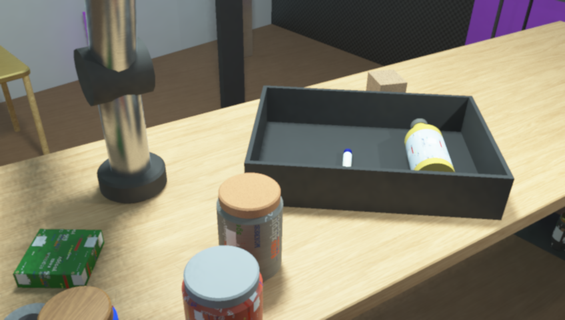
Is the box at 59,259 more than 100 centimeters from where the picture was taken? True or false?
false
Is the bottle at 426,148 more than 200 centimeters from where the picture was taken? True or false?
false
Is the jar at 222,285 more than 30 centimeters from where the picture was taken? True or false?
true
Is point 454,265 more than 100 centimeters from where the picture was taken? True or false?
true
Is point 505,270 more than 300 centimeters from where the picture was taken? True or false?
false
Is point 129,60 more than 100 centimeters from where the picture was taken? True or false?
false
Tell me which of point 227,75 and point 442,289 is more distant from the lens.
point 227,75
